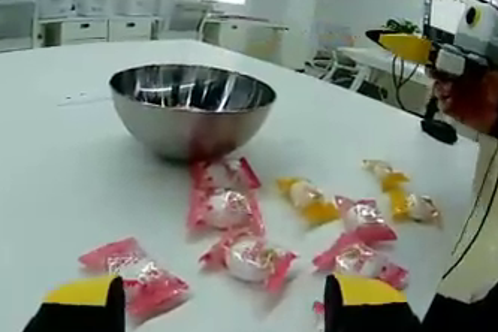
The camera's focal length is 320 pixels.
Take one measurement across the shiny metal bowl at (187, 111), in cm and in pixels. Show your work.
Actual span ≈ 15.9 cm
Edges: (115, 107), (266, 118)
Span in the image = √((266 − 115)² + (118 − 107)²) = 151 px
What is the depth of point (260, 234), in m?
0.271
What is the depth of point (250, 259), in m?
0.216
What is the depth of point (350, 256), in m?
0.228
